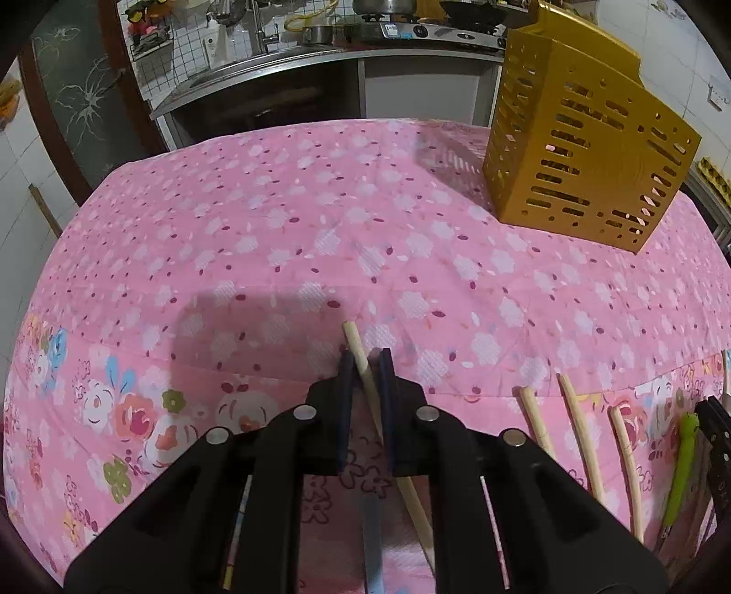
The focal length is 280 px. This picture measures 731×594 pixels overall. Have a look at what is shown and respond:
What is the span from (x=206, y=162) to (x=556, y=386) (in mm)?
343

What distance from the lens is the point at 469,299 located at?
14.0 centimetres

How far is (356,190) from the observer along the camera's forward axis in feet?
0.63

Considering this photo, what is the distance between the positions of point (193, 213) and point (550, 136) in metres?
0.26

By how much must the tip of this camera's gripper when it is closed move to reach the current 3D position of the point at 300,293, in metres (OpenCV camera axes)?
(-0.034, -0.034, 0.015)

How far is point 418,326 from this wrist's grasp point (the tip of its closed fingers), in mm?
32

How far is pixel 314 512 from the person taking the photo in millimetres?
87

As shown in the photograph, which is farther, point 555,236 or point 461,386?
point 555,236

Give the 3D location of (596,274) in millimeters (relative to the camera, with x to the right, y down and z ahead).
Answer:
(159, -12, 145)

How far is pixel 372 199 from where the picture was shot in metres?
0.18

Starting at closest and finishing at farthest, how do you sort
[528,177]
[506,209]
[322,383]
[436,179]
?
[322,383], [528,177], [506,209], [436,179]

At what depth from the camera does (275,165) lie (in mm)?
220

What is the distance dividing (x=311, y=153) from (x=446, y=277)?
0.551 ft

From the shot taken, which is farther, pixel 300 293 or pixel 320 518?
pixel 300 293

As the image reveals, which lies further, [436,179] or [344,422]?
[436,179]

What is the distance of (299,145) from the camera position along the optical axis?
0.24m

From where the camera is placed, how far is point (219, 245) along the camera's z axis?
0.17 meters

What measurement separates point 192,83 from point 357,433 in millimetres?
1141

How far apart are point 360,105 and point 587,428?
952 millimetres

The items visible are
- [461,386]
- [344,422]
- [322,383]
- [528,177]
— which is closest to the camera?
[344,422]

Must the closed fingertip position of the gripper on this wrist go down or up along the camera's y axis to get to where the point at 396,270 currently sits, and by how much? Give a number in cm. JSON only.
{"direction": "up", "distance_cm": 4.6}

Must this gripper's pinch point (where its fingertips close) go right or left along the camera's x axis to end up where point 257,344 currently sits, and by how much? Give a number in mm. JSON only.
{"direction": "left", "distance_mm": 52}

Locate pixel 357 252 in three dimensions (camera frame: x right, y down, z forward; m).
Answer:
(-0.004, -0.022, 0.159)

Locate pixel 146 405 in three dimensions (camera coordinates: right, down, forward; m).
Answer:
(-0.118, 0.061, 0.109)

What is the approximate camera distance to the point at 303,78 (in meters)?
0.67

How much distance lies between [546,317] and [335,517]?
0.14m

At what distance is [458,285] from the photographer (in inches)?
5.69
